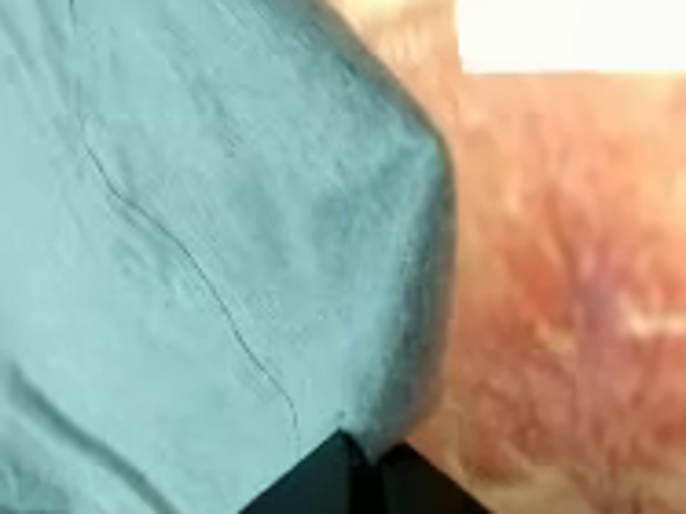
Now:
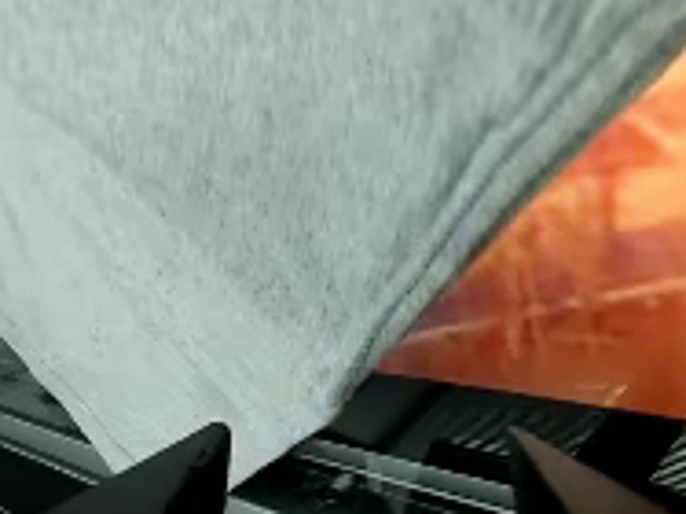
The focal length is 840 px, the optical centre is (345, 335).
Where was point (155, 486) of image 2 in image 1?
on the gripper
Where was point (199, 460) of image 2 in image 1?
on the gripper
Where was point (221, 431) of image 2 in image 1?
on the gripper
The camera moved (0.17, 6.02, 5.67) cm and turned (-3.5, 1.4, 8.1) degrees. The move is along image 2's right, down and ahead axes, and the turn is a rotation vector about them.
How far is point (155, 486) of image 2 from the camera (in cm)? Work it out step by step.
Match in image 1: it moves with the camera, so can't triangulate
Estimated depth ≈ 15.2 cm
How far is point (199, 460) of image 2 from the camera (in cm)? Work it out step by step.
Match in image 1: it moves with the camera, so can't triangulate
Estimated depth ≈ 16.6 cm
